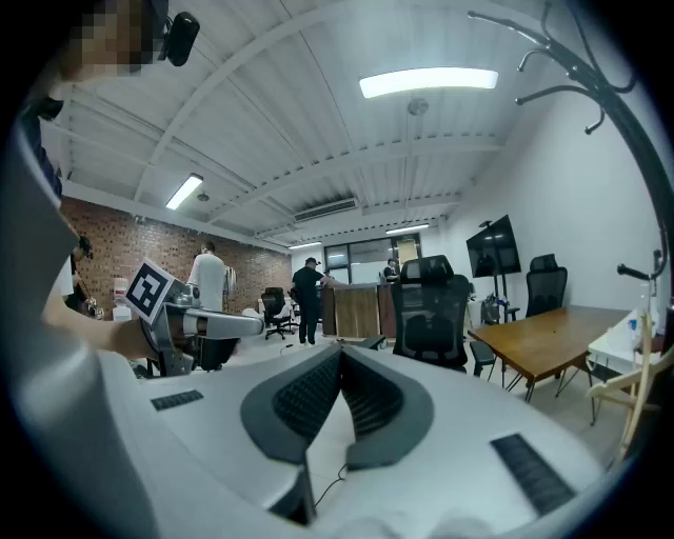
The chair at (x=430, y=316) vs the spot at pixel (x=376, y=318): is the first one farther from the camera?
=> no
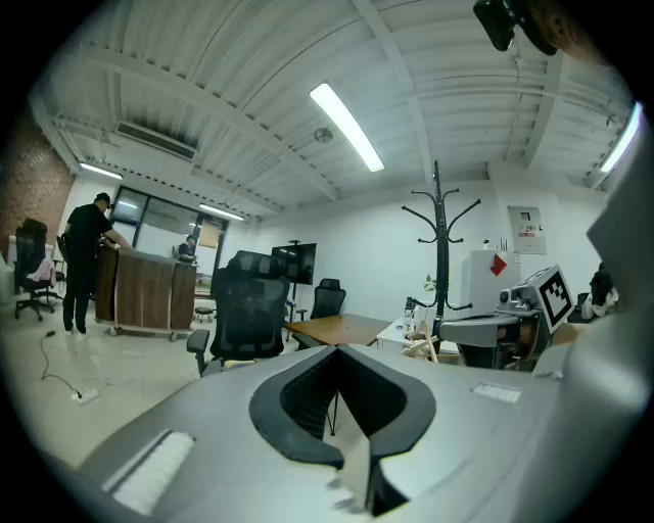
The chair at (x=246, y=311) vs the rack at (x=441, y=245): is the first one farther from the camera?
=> yes
